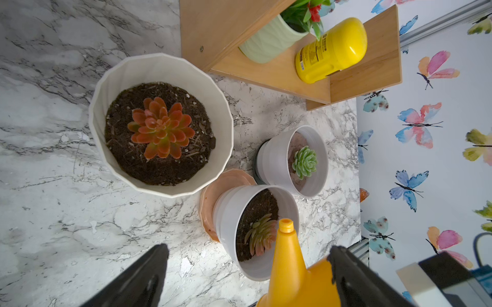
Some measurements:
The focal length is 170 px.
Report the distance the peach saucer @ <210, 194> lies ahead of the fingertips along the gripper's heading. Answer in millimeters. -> 200mm.
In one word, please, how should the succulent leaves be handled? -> Gently
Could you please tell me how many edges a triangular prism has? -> Nine edges
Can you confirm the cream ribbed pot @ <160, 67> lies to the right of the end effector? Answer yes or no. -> No.
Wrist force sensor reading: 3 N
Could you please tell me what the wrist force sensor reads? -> The wrist force sensor reads 3 N.
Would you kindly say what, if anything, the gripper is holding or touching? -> It seems to have a yellow-orange object with a cone-shaped tip between its dark fingers.
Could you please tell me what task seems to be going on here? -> The robot or gripper seems to be tending to potted succulents, perhaps watering them.
